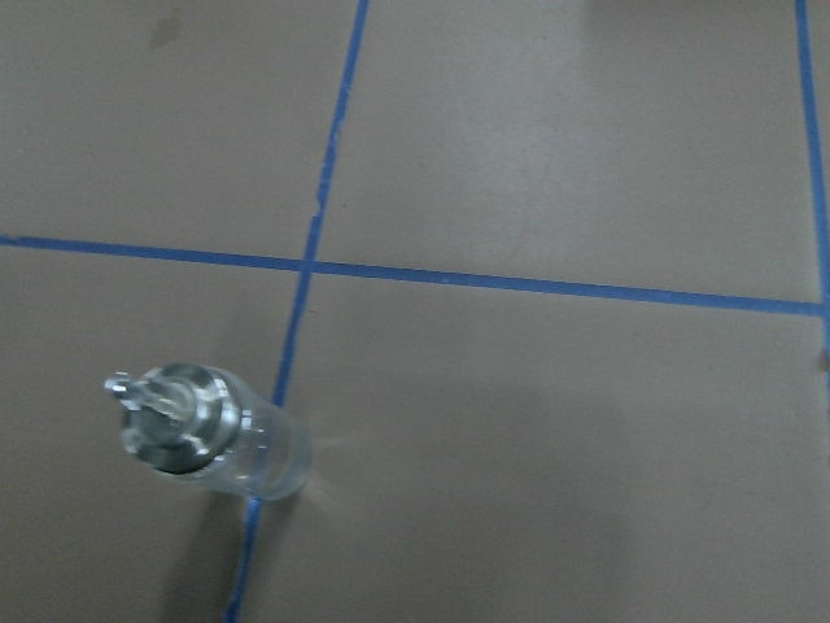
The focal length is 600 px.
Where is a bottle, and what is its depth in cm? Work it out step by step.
Position in the image: (197, 425)
Endpoints: (192, 483), (219, 371)
Size in the image = sqrt((219 - 192)^2 + (483 - 371)^2) = 115 px
Real size ≈ 5.9 cm
Depth = focal length * real size / size in the image = 600 * 5.9 / 115 = 30.8 cm
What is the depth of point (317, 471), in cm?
43.7
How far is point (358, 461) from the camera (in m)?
0.437
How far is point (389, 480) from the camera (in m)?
0.431
